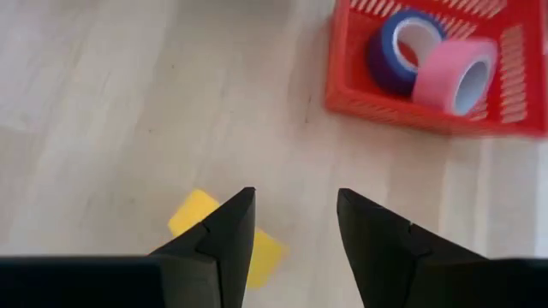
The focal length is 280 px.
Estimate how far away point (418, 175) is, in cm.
21.4
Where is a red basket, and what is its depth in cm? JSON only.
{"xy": [507, 20], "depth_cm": 21.1}
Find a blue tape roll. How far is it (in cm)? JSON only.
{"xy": [412, 28], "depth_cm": 21.0}
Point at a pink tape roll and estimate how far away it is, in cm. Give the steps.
Position in the image: (457, 68)
Opposite edges: (445, 112), (464, 40)
Apparent span = √((464 - 445)² + (112 - 40)²) = 74 px
Physical span ≈ 5.1 cm
Distance = focal length · physical span / apparent span = 280 · 5.1 / 74 = 19.3 cm
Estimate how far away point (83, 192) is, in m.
0.166
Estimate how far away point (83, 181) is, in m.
0.167
